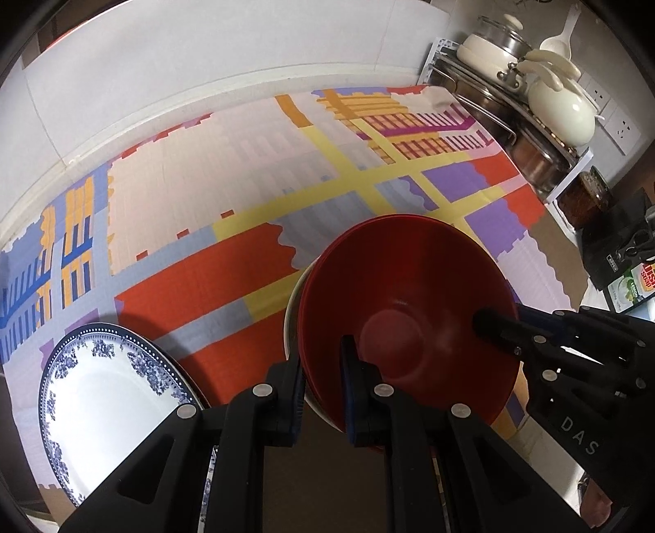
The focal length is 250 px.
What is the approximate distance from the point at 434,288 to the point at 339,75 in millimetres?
421

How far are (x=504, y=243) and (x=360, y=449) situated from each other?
29.6cm

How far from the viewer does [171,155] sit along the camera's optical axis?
0.831 ft

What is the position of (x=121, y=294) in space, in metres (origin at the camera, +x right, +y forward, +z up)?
(-0.193, 0.182, -0.015)

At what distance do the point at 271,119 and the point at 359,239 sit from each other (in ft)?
0.943

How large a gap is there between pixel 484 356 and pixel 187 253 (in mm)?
248

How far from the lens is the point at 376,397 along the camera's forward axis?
7.3 centimetres

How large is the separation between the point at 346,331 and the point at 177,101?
0.379 metres

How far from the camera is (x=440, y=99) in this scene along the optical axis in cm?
39.5

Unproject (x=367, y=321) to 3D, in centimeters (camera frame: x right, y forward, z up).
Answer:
(2.8, 15.8, -2.7)

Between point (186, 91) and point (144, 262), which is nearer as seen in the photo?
point (144, 262)

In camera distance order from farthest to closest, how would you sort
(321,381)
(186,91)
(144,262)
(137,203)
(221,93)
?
(221,93) > (186,91) > (137,203) > (144,262) > (321,381)

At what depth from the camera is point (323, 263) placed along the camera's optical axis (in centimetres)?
11.7

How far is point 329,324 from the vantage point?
0.132 meters

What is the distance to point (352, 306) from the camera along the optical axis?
0.486ft

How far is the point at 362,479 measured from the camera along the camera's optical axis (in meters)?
0.148

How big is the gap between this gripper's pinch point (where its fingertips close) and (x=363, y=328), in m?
0.036

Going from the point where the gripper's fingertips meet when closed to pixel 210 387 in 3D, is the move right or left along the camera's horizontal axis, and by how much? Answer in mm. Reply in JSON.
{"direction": "left", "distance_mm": 87}

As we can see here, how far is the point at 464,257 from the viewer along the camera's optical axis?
0.434 ft

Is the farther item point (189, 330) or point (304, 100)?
point (304, 100)

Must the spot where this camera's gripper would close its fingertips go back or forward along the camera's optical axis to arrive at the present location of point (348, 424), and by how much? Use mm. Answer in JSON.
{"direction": "back", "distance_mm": 57}

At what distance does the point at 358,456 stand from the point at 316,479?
37mm

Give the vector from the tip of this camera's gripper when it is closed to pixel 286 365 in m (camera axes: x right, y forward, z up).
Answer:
(-0.015, -0.035, 0.000)

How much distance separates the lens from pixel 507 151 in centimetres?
38.2

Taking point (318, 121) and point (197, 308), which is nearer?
point (197, 308)

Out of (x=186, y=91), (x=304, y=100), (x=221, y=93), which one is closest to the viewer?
(x=186, y=91)

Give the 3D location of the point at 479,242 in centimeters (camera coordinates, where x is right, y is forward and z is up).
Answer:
(18.9, 26.2, 4.4)
